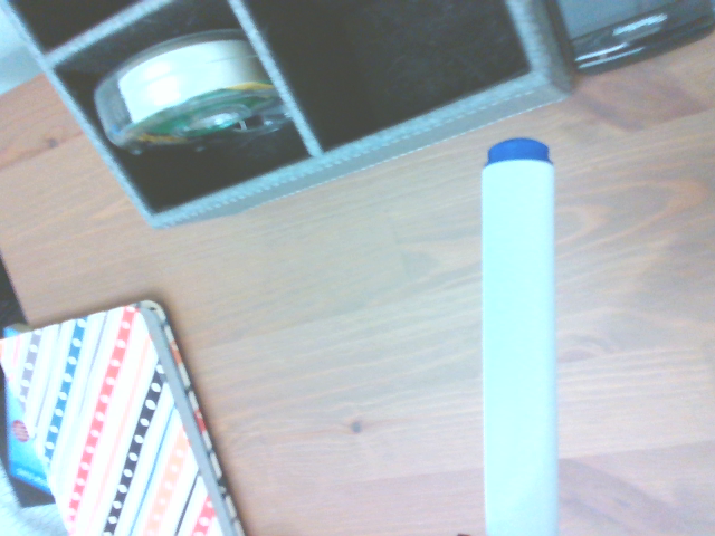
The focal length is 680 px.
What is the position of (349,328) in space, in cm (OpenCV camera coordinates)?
(-0.5, 3.5, 34.9)

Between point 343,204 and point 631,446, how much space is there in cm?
17.3

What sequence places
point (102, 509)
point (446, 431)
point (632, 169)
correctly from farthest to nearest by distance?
point (102, 509) > point (446, 431) > point (632, 169)

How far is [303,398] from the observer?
371mm

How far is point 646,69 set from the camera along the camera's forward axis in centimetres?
27.5

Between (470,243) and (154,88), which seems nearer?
(154,88)

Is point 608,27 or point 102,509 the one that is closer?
point 608,27

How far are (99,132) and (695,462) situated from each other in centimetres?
28.4

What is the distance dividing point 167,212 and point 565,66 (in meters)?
0.171

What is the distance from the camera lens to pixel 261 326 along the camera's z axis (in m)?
0.372

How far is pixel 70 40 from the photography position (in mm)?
252

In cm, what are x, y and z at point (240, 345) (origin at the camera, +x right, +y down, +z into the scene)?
(-6.6, 4.7, 38.1)

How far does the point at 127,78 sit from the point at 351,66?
0.351 feet

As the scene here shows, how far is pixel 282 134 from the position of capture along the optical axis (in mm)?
333

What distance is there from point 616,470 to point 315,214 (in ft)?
0.607

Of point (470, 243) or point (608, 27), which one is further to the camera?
point (470, 243)

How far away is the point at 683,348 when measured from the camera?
288mm

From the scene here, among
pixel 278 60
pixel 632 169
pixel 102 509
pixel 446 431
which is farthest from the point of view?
pixel 102 509

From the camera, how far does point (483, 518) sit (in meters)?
0.339

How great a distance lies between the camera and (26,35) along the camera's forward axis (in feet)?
0.835

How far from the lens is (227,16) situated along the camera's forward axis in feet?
0.860

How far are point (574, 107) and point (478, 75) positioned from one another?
4.3 centimetres

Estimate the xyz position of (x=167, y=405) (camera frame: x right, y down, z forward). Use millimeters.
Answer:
(-110, 82, 389)
